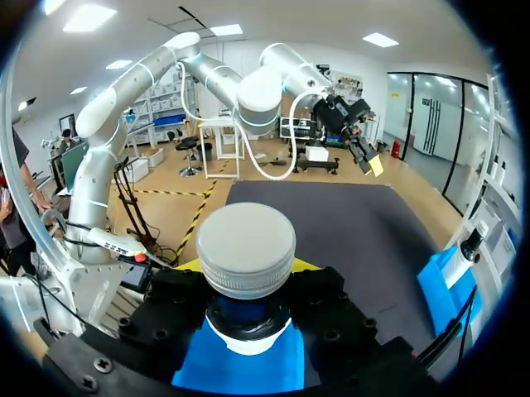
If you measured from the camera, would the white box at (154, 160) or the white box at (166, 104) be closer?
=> white box at (154, 160)
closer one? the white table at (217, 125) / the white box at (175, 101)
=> white table
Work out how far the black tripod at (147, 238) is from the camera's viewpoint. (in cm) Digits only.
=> 120.8
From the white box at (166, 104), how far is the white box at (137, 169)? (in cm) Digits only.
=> 219.9
